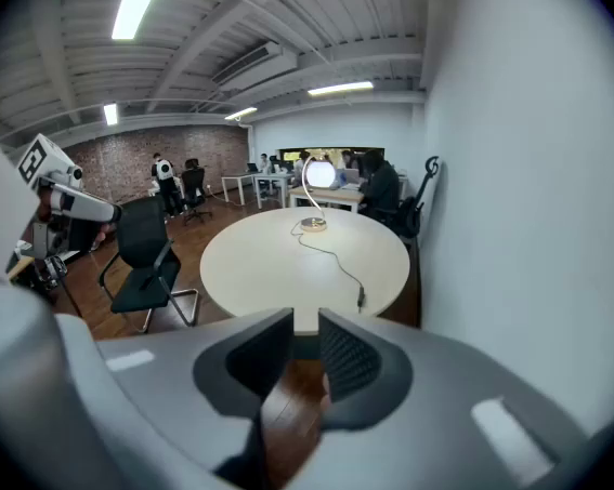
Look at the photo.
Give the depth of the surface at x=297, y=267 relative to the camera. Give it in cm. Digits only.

61

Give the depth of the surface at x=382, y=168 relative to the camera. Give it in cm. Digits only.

146

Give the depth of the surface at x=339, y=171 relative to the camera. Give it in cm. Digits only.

190

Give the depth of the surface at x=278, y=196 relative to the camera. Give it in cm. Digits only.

445

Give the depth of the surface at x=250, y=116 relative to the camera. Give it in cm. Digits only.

403

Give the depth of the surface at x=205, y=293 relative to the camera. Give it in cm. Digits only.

143

